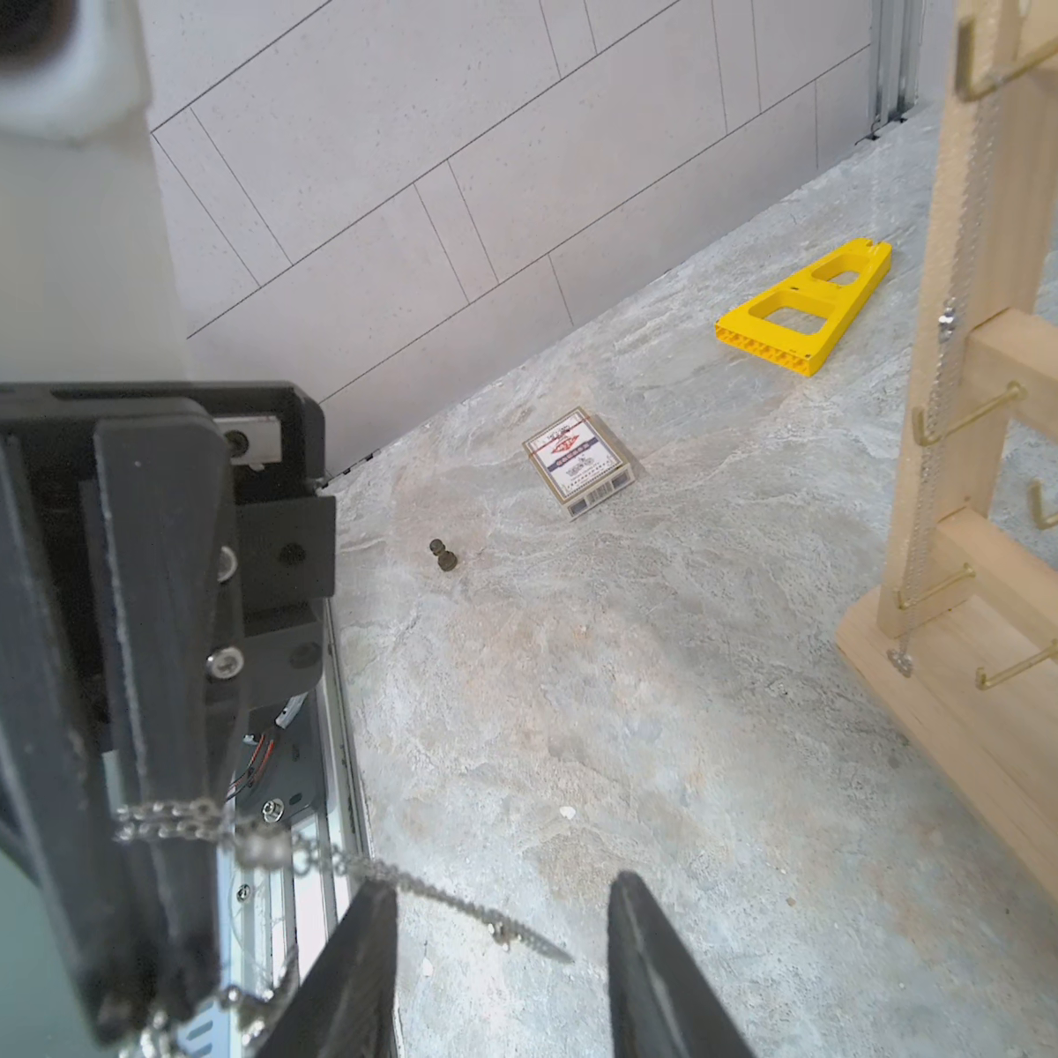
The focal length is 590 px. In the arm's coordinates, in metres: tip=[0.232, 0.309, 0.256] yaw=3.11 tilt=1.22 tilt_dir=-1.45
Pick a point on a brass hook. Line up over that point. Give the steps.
Brass hook: pixel (991, 85)
Where the gripper would land: (711, 1048)
Error right in the image ≈ 0.120 m
Error up in the image ≈ 0.123 m
Image right, in the arm's axes = (cos(yaw), sin(yaw)) = (cos(3.11), sin(3.11)) = (-1.000, 0.032)
Image up, in the arm's axes = (-sin(yaw), cos(yaw)) = (-0.032, -1.000)
Move = error right · image right + error up · image up = 0.120 · (-1.000, 0.032) + 0.123 · (-0.032, -1.000) = (-0.124, -0.119) m
Goal = tip + move = (0.232, 0.309) + (-0.124, -0.119) = (0.108, 0.190) m
Distance to move = √((-0.124)² + (-0.119)²) = 0.172 m
Lined up already (within 0.02 m)? 0.172 ≥ 0.02, so no
